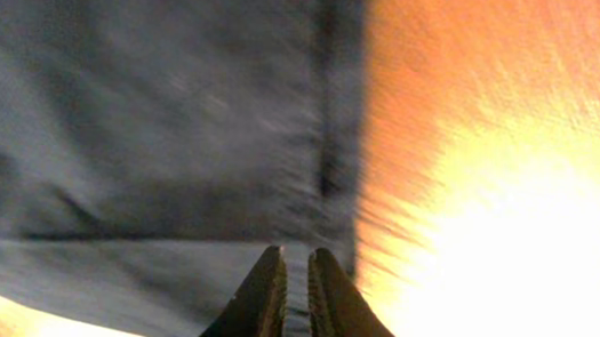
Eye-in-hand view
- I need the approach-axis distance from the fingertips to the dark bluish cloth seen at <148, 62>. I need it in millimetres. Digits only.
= 113
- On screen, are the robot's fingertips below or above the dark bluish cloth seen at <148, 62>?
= below
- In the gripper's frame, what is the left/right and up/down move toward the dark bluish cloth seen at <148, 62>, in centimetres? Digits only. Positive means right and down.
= [-7.6, -2.4]
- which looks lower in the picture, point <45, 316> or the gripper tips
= point <45, 316>
